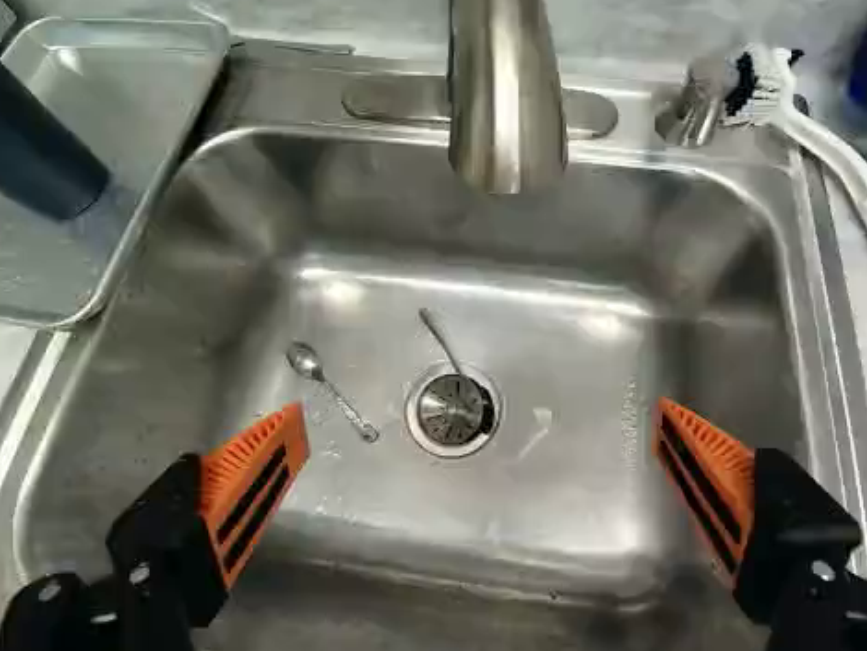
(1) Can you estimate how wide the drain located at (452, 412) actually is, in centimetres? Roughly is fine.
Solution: 11 cm
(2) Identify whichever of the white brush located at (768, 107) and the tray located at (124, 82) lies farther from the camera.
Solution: the tray
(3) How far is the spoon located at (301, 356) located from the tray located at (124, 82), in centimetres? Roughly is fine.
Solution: 34 cm
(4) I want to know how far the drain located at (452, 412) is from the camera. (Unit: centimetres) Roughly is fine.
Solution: 54 cm
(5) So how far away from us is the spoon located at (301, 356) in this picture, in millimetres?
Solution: 541 mm
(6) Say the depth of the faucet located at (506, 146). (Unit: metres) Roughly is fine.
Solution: 0.18 m
